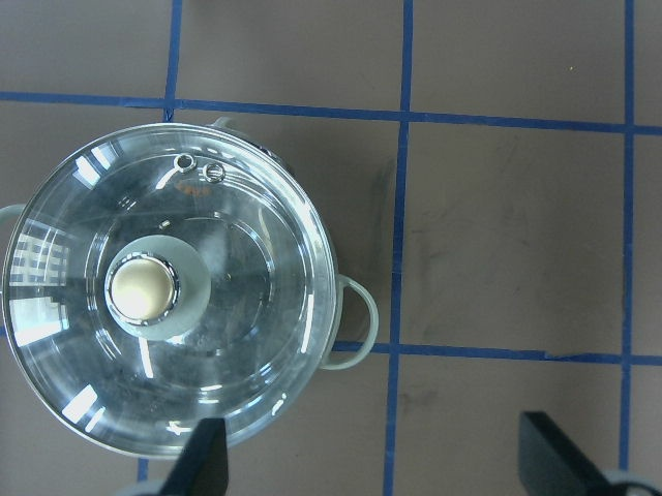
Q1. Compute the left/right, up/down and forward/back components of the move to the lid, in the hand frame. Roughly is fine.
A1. The fingertips need to go 4 inches to the left, 1 inch up and 5 inches forward.

